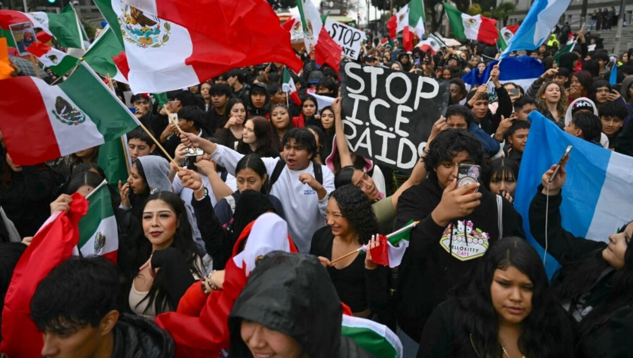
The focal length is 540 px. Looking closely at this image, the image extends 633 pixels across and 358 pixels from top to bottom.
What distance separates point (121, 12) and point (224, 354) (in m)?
2.95

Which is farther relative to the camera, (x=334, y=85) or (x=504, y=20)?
(x=504, y=20)

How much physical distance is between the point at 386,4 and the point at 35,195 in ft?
208

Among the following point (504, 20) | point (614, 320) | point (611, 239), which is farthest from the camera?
point (504, 20)

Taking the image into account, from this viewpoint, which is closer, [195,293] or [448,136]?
[195,293]

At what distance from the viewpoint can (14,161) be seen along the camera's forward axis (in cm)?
346

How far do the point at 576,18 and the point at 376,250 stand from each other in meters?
57.2

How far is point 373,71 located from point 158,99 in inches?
74.8

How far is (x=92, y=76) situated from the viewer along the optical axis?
3.81 metres

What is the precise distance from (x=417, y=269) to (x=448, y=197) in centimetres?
58

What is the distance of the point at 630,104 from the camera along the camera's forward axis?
7599mm

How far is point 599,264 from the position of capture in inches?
107

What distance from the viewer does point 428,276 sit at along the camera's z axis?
3097mm

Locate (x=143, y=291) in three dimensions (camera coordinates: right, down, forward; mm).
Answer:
(-967, 630, 3026)

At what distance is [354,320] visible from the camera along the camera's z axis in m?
2.36

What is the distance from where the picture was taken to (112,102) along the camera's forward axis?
3877 mm

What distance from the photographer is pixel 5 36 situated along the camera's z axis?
1023 cm

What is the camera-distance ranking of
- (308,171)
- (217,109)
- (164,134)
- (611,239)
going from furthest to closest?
(217,109) > (164,134) > (308,171) > (611,239)

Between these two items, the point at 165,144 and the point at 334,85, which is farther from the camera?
the point at 334,85

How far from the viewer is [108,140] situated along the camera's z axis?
388 cm

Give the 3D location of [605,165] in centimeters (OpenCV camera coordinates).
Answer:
(182, -9, 338)

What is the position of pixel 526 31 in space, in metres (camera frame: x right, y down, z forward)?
(2.86, -2.00, 7.32)

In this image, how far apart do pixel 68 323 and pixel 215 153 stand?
2.78m
